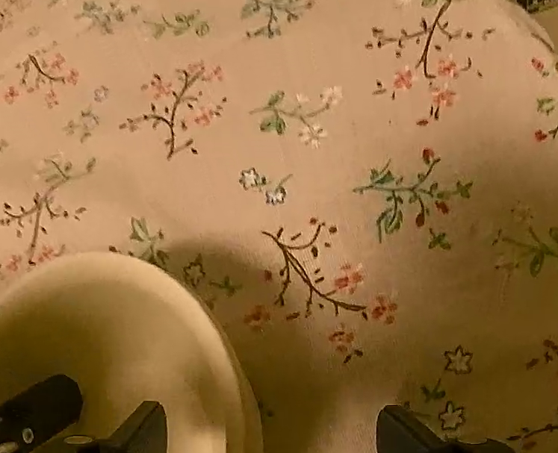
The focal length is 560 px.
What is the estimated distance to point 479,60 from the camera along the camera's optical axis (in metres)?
0.216

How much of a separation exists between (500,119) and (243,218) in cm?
10.9

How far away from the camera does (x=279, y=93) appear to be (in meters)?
0.239

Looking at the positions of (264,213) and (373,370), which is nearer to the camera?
(373,370)

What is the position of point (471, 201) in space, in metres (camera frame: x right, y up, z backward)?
(0.070, 0.010, -0.193)

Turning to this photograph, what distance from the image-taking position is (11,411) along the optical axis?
150 mm

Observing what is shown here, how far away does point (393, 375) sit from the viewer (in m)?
0.175

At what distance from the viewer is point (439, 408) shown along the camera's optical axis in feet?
0.546

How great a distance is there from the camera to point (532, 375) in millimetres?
160

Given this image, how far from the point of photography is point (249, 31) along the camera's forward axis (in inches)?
10.23

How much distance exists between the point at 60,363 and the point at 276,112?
0.135 meters

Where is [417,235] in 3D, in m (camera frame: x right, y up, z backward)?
(0.050, -0.003, -0.195)

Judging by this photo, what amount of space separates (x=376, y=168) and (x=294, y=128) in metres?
0.041

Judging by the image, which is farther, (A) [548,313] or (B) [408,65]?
(B) [408,65]

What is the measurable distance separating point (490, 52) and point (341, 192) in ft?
0.299

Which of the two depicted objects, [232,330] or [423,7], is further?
[423,7]

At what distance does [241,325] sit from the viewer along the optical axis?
19.9 cm

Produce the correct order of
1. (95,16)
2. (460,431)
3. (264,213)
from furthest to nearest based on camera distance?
(95,16), (264,213), (460,431)

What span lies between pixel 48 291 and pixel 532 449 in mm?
166

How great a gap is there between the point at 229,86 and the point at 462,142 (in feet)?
0.354

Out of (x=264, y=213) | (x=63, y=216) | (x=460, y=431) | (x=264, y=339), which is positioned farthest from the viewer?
(x=63, y=216)

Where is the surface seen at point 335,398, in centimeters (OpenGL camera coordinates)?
(1.9, -5.7, -17.7)

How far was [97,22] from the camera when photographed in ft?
0.990
